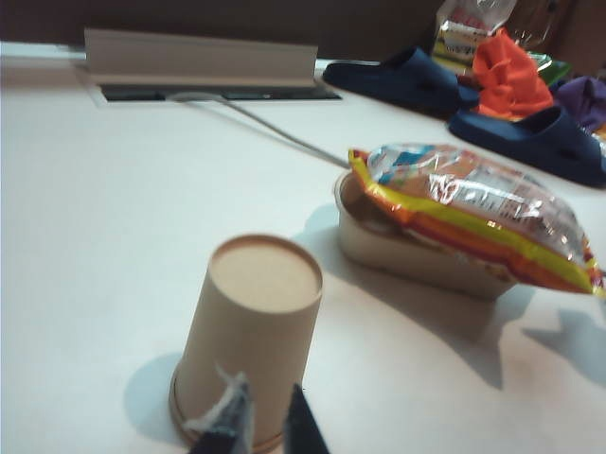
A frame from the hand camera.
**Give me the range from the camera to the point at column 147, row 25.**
approximately 593 mm

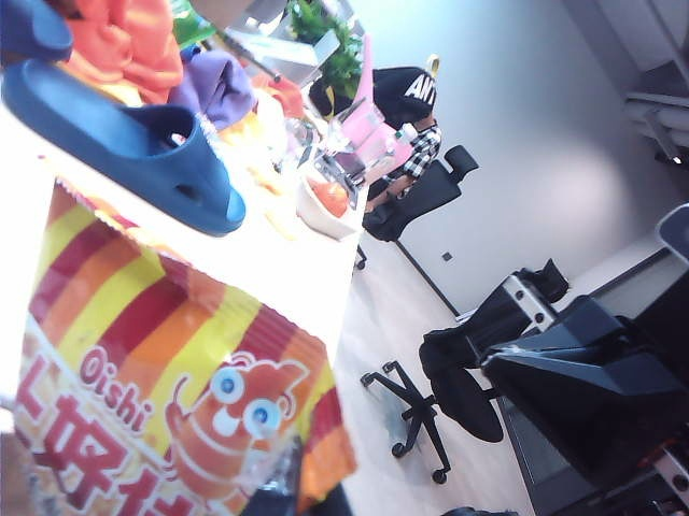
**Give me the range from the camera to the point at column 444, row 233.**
approximately 5219 mm

